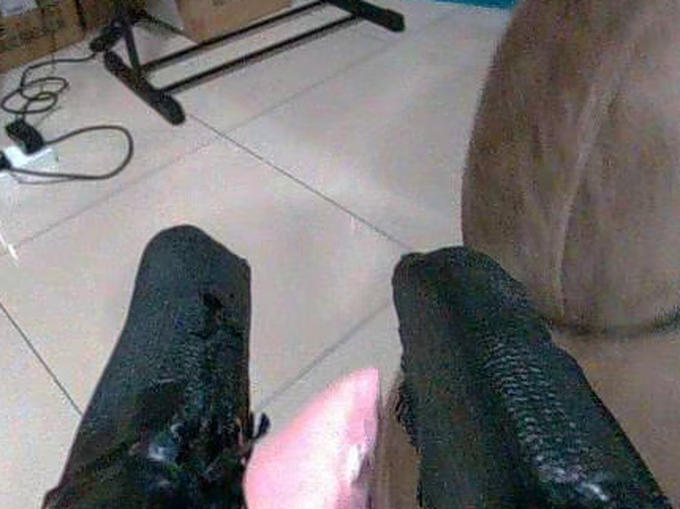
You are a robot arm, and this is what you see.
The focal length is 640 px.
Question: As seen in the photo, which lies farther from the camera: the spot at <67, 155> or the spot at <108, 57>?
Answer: the spot at <108, 57>

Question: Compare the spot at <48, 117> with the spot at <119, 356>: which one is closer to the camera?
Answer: the spot at <119, 356>

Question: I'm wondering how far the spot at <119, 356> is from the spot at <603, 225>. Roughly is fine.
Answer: 15 in

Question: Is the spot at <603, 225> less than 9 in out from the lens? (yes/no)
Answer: no

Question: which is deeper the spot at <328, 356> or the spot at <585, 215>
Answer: the spot at <328, 356>

